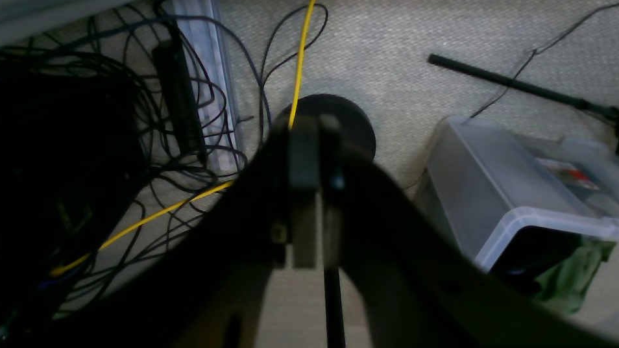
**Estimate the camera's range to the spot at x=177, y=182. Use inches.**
32

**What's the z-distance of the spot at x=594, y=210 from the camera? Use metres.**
0.51

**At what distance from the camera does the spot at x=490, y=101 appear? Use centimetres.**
71

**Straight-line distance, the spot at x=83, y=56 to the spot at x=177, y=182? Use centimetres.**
31

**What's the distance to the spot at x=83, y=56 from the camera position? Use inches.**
26

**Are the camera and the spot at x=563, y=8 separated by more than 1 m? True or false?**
False.

